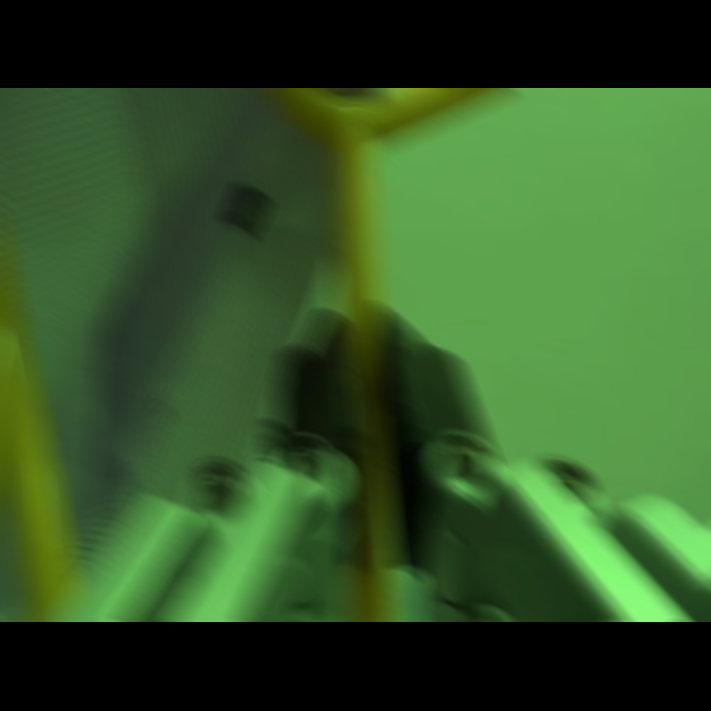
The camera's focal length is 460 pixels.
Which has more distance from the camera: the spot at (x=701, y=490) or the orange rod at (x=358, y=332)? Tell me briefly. The spot at (x=701, y=490) is further away.
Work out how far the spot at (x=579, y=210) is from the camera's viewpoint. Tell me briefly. It's roughly 64 centimetres from the lens.
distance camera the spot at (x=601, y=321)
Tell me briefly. 64 centimetres from the camera.
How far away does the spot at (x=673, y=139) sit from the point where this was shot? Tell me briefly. I'd say 64 centimetres.
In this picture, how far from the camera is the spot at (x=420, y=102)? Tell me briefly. About 15 centimetres.
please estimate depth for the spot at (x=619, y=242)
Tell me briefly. It's 64 centimetres away.
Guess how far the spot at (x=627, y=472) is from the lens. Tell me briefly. 62 centimetres.
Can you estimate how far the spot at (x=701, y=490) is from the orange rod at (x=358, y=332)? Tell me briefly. I'd say 66 centimetres.
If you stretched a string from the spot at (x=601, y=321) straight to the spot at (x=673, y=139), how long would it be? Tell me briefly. Around 21 centimetres, point to point.
